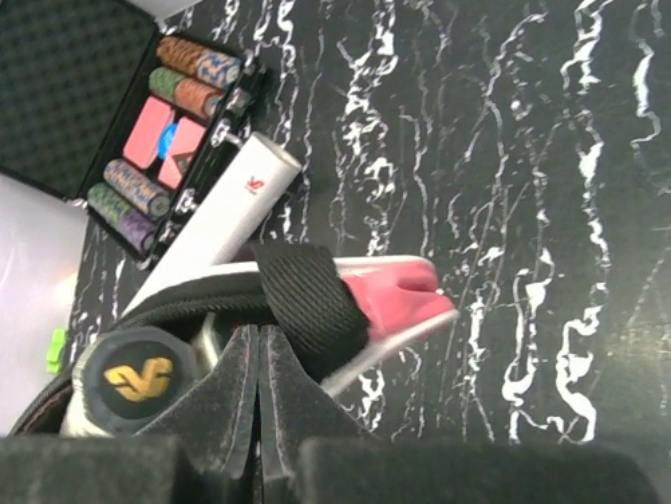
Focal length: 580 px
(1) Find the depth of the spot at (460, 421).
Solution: ~0.478m
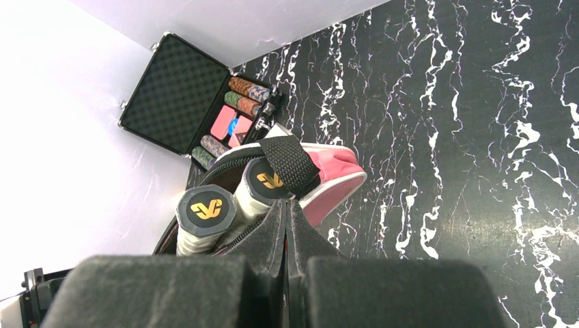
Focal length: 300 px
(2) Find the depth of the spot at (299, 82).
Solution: ~0.745m
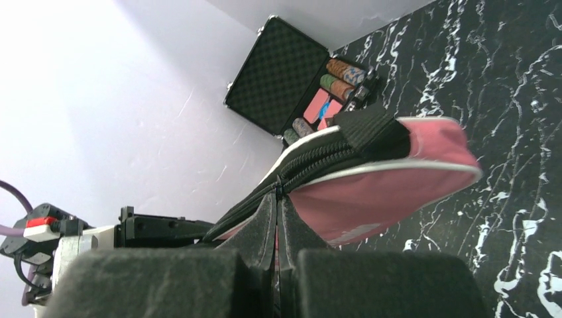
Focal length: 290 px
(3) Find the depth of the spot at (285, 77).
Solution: ~0.849m
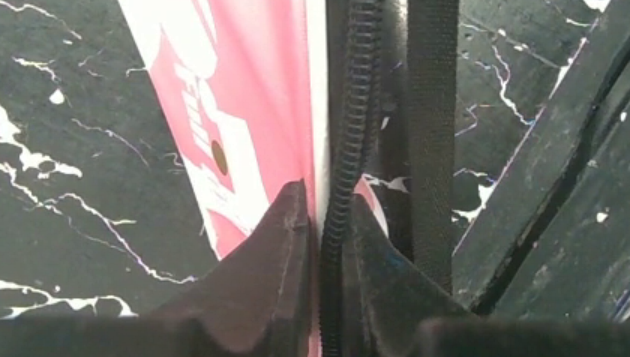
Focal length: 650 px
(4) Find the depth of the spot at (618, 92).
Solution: ~0.302m
